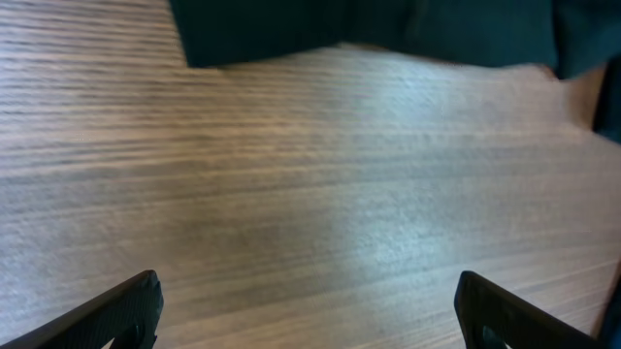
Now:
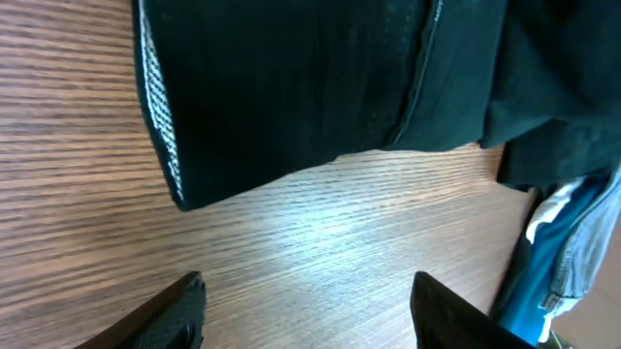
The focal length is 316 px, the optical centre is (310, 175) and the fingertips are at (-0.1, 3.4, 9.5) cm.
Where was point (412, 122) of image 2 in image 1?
[432, 1]
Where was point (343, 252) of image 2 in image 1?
[383, 182]
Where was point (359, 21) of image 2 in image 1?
out of view
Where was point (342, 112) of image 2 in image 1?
out of view
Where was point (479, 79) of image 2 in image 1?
out of view
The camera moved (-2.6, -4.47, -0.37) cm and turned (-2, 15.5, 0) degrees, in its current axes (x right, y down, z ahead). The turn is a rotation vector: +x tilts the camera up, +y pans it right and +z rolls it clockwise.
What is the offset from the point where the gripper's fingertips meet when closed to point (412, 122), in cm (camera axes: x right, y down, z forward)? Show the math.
Match in image 1: (432, 1)
Lens distortion: small
Corrected for the turn = (432, 1) rotated by (2, -15.5, 0) degrees = (342, -2)
Disparity in y = -2 - 122 = -124 px
Pixels from centre = -2 - 175 = -177 px
Depth = (focal length * move down - pixels from centre * move ahead) / disparity = (316 * (-4.47) - (-177) * (-0.37)) / (-124) = (-1412.52 - 65.49) / (-124) = -1478.01 / (-124) = 11.9 cm
Right of the camera = (x - centre x) * depth / focal length = (412 - 310) * 11.9 / 316 = 3.8 cm
Down from the camera = (y - centre y) * depth / focal length = (122 - 175) * 11.9 / 316 = -2.0 cm
Offset = (right, down, depth) - fingertips = (3.8, -2.0, 11.9) - (-0.1, 3.4, 9.5) = (3.9, -5.4, 2.4) cm
Would the fingertips close on that exact spot? no
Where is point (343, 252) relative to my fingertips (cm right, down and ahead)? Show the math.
Match in image 1: (383, 182)
Lens distortion: small
Corrected for the turn = (383, 182) rotated by (2, -15.5, 0) degrees = (296, 171)
Disparity in y = 171 - 252 = -81 px
Pixels from centre = 171 - 175 = -4 px
Depth = (focal length * move down - pixels from centre * move ahead) / disparity = (316 * (-4.47) - (-4) * (-0.37)) / (-81) = (-1412.52 - 1.48) / (-81) = -1414 / (-81) = 17.5 cm
Right of the camera = (x - centre x) * depth / focal length = (343 - 310) * 17.5 / 316 = 1.8 cm
Down from the camera = (y - centre y) * depth / focal length = (252 - 175) * 17.5 / 316 = 4.3 cm
Offset = (right, down, depth) - fingertips = (1.8, 4.3, 17.5) - (-0.1, 3.4, 9.5) = (1.9, 0.9, 8.0) cm
Would the fingertips close on that exact spot? no
